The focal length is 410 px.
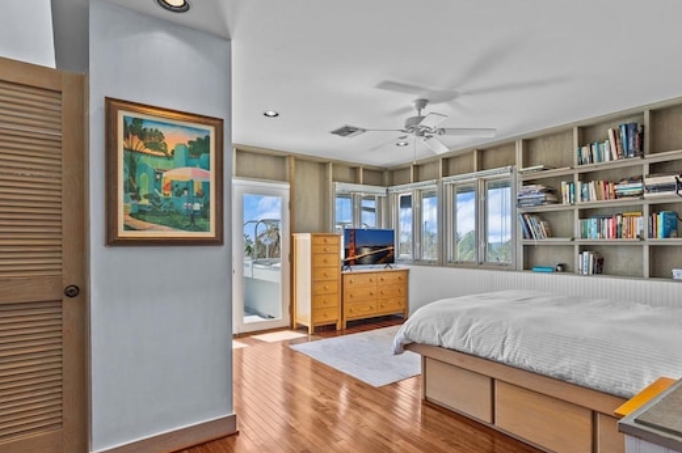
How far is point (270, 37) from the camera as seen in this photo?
8.59 ft

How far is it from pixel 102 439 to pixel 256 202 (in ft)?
12.3

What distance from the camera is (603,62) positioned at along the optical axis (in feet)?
9.57

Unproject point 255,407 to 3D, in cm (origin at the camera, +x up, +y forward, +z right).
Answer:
(-136, 301, -64)

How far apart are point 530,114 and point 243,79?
2.84m

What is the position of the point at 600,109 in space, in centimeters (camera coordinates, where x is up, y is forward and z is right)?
(114, 394, 253)

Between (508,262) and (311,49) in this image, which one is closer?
(311,49)

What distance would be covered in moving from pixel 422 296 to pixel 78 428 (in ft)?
15.3

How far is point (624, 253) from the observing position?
413 centimetres

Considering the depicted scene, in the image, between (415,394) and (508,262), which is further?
(508,262)

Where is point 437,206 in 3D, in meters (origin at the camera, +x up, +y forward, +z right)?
(0.30, 6.18, 1.48)

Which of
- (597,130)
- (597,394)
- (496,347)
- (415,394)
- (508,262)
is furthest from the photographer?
(508,262)

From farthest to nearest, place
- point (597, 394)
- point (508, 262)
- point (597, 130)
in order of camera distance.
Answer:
point (508, 262) → point (597, 130) → point (597, 394)

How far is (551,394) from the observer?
2259 millimetres

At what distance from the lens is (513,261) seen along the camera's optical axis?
5.10 meters

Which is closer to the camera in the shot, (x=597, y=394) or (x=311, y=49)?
(x=597, y=394)

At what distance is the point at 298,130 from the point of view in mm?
4732

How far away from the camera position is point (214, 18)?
2.41 metres

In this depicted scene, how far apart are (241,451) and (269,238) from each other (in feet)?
11.7

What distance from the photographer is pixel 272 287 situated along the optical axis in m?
5.75

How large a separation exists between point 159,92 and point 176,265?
3.36 feet

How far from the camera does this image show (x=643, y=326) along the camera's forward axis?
2388 millimetres

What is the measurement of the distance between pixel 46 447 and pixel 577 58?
4.09 m
